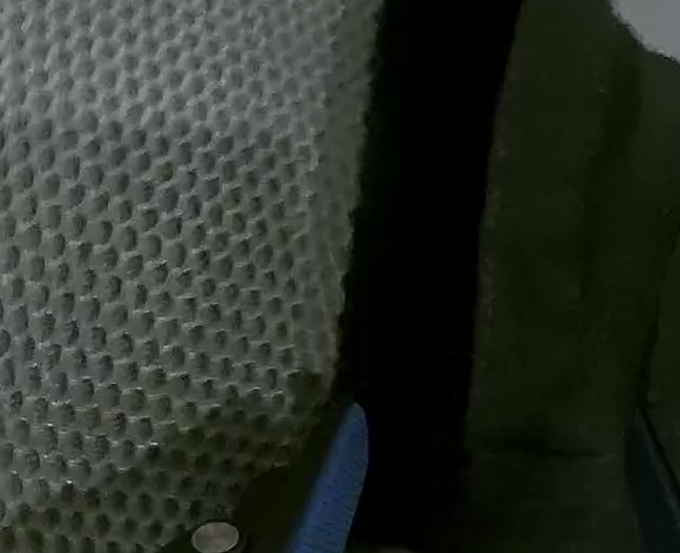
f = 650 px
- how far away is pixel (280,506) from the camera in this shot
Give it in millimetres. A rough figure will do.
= 88
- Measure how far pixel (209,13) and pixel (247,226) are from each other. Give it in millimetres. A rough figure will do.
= 49
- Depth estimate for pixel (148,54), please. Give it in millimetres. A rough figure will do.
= 128
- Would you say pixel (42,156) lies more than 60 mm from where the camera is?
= Yes.
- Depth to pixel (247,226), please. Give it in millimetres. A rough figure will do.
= 137
